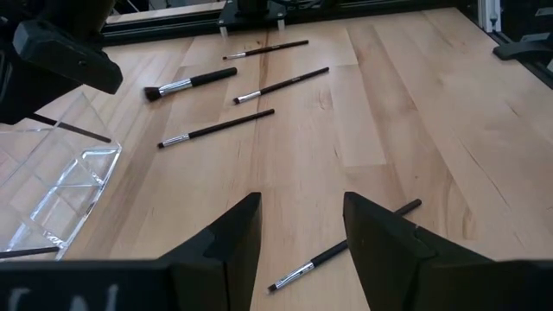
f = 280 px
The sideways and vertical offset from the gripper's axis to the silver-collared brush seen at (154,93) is 18.5 cm left and 0.7 cm up.
